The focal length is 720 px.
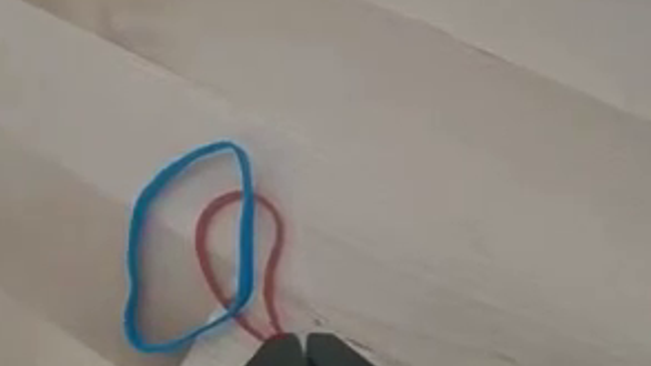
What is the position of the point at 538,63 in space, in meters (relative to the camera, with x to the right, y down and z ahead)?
(0.061, -0.034, 0.223)

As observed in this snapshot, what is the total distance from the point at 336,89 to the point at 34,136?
10.6cm

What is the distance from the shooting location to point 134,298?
0.224 m

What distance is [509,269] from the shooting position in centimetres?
21.0

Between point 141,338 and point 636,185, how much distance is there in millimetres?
151

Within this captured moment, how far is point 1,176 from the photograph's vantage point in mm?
243

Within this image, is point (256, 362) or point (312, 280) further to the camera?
point (312, 280)

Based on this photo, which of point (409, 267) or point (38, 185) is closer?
point (409, 267)

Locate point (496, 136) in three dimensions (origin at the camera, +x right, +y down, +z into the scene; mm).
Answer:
(49, -13, 220)

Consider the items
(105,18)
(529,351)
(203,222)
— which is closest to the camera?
(529,351)

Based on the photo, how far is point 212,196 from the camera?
229mm

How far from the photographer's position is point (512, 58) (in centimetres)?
22.5

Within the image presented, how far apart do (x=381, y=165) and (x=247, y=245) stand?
47mm

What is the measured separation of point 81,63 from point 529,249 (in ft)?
0.521

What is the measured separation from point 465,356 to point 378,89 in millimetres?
84

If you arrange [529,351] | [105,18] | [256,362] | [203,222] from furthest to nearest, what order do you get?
[105,18], [203,222], [529,351], [256,362]

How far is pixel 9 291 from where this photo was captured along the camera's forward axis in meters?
0.232

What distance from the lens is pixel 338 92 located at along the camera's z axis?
231mm

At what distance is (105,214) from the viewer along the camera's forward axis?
9.17 inches

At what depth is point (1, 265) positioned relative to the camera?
23.5cm

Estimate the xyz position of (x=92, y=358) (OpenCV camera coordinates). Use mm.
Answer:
(-75, 56, 222)

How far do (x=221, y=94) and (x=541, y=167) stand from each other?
10.0 centimetres

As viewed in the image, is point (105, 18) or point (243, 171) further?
point (105, 18)
